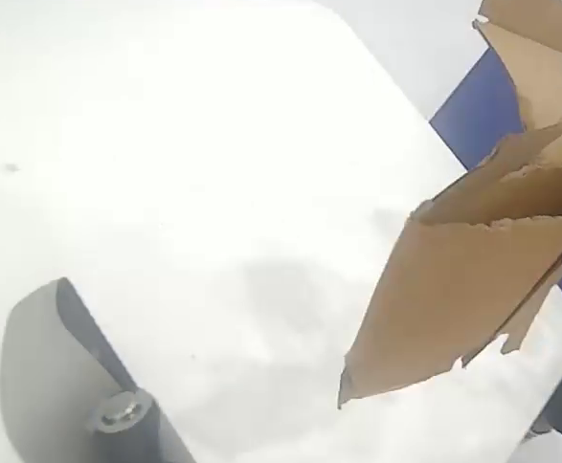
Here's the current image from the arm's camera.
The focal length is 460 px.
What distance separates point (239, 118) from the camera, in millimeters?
493 mm.
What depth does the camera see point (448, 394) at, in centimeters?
38.8 cm.
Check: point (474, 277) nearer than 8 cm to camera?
No.
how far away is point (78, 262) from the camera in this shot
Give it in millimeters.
350 mm.
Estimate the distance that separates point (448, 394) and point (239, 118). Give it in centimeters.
34.0 cm.
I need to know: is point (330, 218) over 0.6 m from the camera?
No.
